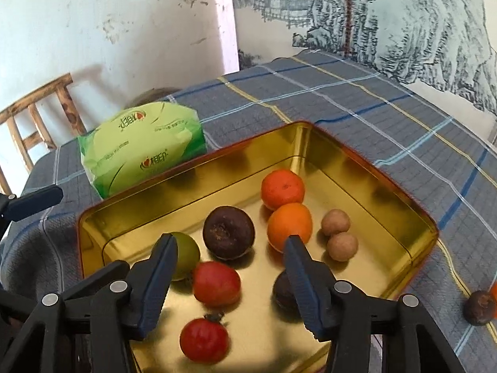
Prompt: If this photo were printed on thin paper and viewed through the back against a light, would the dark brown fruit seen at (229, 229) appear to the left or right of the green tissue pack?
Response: Left.

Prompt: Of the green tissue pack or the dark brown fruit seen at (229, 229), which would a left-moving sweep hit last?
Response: The green tissue pack.

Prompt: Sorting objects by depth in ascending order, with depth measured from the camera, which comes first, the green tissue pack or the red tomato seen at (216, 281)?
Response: The red tomato.

